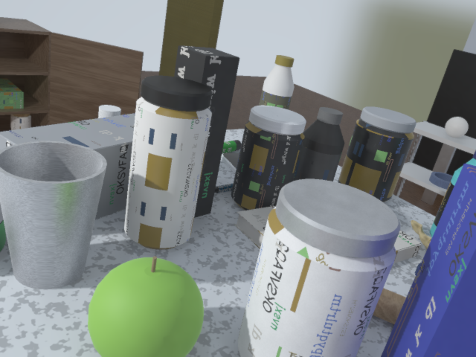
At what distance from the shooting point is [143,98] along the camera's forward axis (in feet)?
1.191

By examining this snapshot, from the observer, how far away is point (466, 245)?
0.210 metres

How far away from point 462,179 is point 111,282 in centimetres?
21.2

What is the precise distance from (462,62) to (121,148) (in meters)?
3.604

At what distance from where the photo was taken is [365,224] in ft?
0.805

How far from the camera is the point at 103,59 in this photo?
1733mm

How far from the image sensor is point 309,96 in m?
5.797

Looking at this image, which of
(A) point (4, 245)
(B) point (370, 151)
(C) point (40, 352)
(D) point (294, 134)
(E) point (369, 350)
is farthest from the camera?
(B) point (370, 151)

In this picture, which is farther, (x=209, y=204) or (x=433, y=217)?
(x=433, y=217)

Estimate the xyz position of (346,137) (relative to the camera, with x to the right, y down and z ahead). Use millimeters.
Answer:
(1075, -407, 4264)

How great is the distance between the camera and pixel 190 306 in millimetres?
261

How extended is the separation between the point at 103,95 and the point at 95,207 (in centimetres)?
157.6

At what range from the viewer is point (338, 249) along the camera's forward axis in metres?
0.234

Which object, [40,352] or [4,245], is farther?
[4,245]

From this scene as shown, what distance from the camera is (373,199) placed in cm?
28.1

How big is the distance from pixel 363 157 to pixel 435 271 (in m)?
0.351

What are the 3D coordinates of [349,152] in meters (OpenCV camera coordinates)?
(0.156, -0.037, 0.606)
